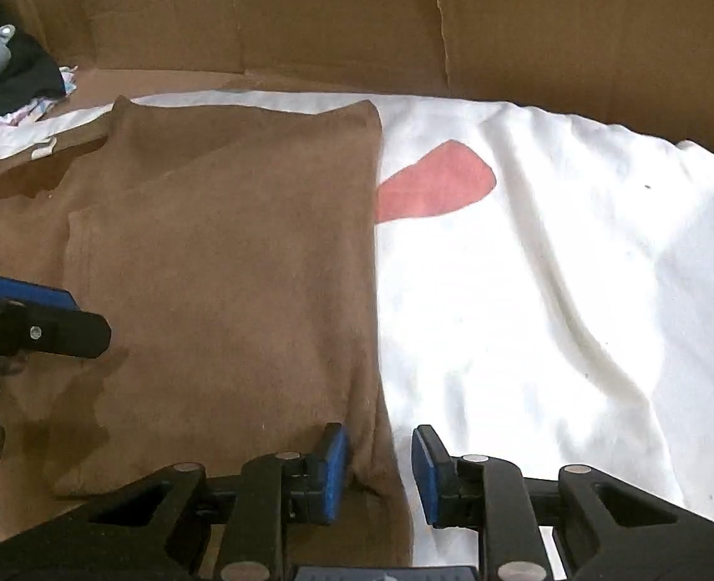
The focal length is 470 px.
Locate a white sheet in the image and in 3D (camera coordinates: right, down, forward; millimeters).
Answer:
(551, 308), at (80, 7, 182)

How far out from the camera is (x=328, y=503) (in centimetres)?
9.0

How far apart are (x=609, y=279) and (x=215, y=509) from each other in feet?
0.601

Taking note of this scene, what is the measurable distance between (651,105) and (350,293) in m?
0.220

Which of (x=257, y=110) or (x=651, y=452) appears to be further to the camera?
(x=257, y=110)

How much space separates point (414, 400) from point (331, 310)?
0.049 metres

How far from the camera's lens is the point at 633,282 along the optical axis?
183mm

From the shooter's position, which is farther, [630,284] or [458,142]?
[458,142]

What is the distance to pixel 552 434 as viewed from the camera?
145mm

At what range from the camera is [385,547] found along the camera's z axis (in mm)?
122

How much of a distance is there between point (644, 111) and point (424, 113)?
14.1cm

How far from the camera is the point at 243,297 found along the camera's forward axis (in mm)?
195

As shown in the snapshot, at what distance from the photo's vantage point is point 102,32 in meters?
0.490

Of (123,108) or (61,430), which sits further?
(123,108)

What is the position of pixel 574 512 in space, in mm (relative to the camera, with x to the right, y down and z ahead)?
(39, 39, 70)

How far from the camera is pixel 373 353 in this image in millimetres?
175

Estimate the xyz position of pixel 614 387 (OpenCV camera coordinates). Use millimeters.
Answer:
(93, 34, 149)

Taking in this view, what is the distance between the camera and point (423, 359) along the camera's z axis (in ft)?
0.583
